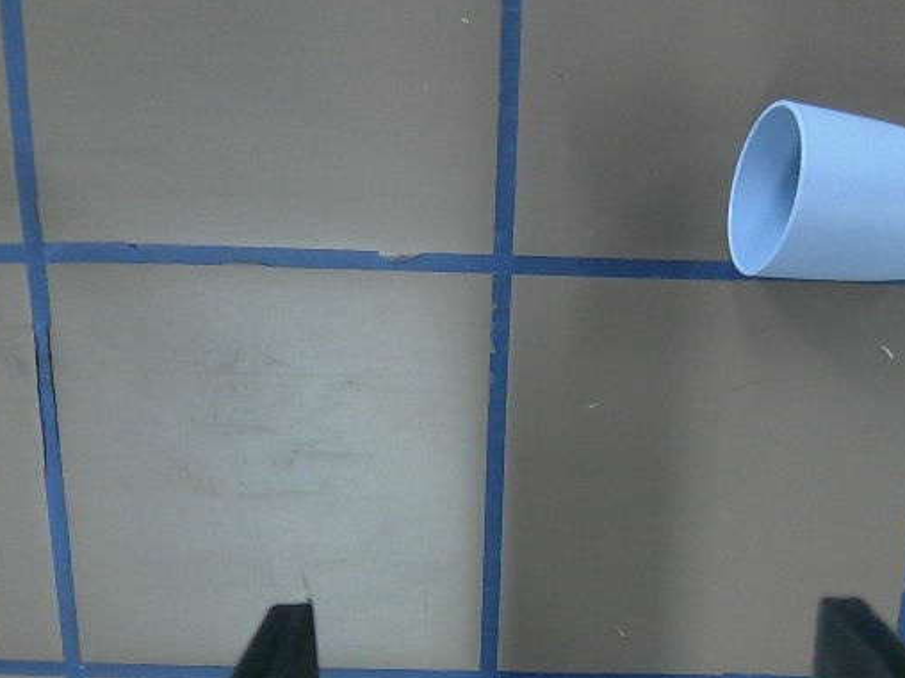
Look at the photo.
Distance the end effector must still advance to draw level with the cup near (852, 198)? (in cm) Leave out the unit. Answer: 21.3
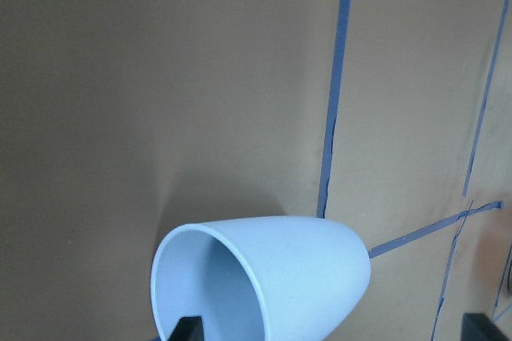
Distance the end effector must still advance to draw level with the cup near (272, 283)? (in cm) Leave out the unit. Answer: 0.9
